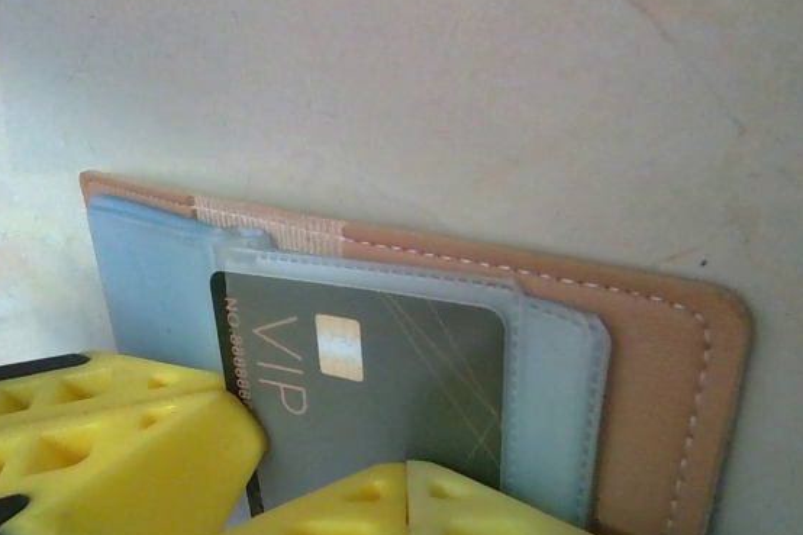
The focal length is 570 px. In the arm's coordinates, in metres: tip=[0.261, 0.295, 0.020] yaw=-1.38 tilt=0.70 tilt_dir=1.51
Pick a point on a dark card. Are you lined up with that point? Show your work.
Dark card: pixel (374, 376)
Going straight down, the gripper lands at: (440, 467)
Error right in the image ≈ -0.008 m
Error up in the image ≈ 0.019 m
Image right, in the arm's axes = (cos(yaw), sin(yaw)) = (cos(-1.38), sin(-1.38)) = (0.190, -0.982)
Image up, in the arm's axes = (-sin(yaw), cos(yaw)) = (0.982, 0.190)
Move = error right × image right + error up × image up = -0.008 × (0.190, -0.982) + 0.019 × (0.982, 0.190) = (0.017, 0.011) m
Goal = tip + move = (0.261, 0.295) + (0.017, 0.011) = (0.278, 0.306) m
Length of the move = √(0.017² + 0.011²) = 0.02025 m
Lined up (within 0.02 m)? 0.02025 ≥ 0.02, so no
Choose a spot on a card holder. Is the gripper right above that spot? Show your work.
Card holder: pixel (664, 376)
Going straight down, the gripper lands at: (440, 467)
Error right in the image ≈ 0.034 m
Error up in the image ≈ 0.030 m
Image right, in the arm's axes = (cos(yaw), sin(yaw)) = (cos(-1.38), sin(-1.38)) = (0.190, -0.982)
Image up, in the arm's axes = (-sin(yaw), cos(yaw)) = (0.982, 0.190)
Move = error right × image right + error up × image up = 0.034 × (0.190, -0.982) + 0.030 × (0.982, 0.190) = (0.036, -0.028) m
Goal = tip + move = (0.261, 0.295) + (0.036, -0.028) = (0.297, 0.267) m
Length of the move = √(0.036² + (-0.028)²) = 0.046 m
Lined up (within 0.02 m)? 0.046 ≥ 0.02, so no
